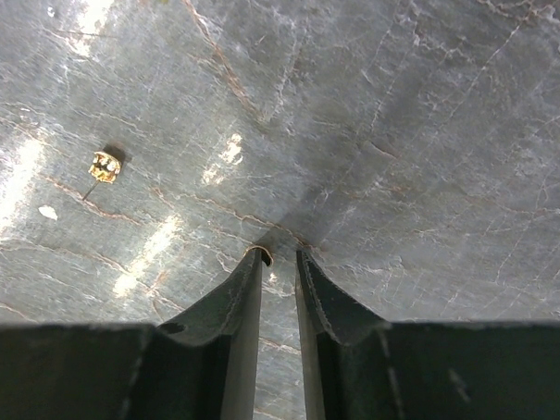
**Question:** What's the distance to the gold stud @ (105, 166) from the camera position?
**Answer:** 12.9 cm

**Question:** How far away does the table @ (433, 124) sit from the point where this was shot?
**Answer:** 11.7 cm

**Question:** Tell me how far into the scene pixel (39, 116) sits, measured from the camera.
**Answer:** 12.3 cm

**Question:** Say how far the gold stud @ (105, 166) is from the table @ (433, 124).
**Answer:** 11.4 cm

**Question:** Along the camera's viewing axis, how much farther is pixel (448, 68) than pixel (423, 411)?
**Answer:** 7.7 cm

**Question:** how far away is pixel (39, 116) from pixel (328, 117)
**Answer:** 9.8 cm

